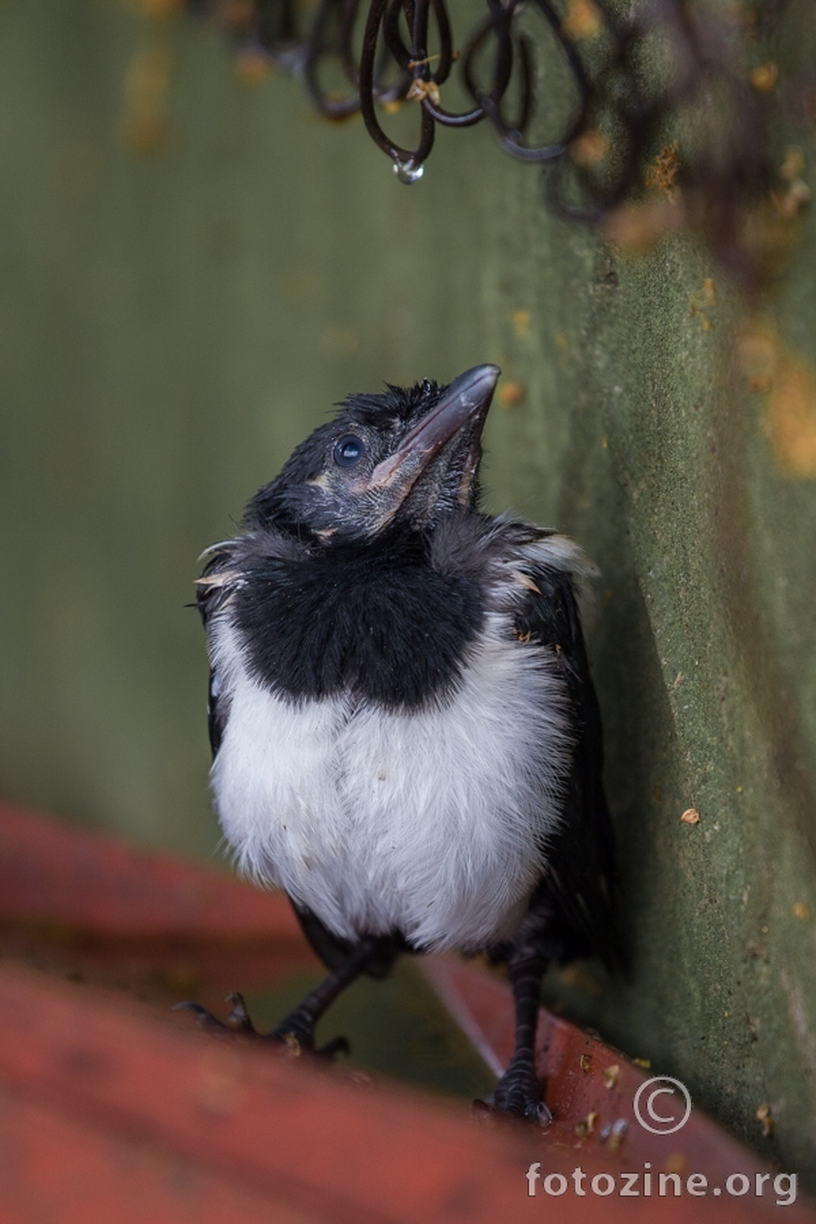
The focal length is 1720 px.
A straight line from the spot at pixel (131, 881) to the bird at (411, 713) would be 19 centimeters long.
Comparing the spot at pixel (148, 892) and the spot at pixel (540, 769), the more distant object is the spot at pixel (148, 892).
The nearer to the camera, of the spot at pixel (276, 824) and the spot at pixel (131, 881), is the spot at pixel (276, 824).
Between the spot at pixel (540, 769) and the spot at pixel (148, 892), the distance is 19 centimeters.
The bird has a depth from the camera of 36 centimeters.
